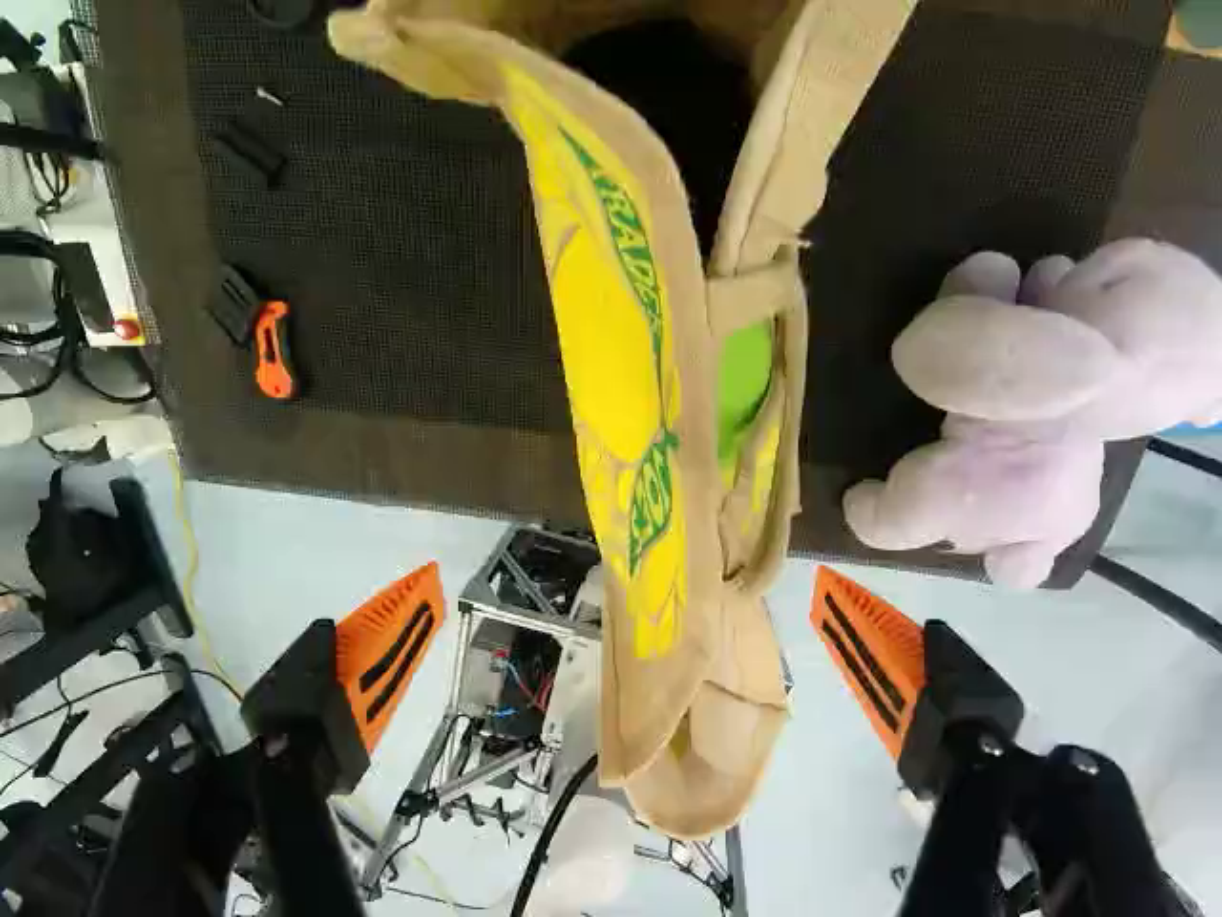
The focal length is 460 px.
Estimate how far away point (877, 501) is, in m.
0.451
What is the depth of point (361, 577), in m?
1.426
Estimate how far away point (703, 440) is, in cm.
19.7
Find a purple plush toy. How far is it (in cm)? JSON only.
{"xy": [1066, 358], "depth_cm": 27.5}
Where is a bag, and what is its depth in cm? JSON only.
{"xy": [690, 491], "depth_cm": 21.8}
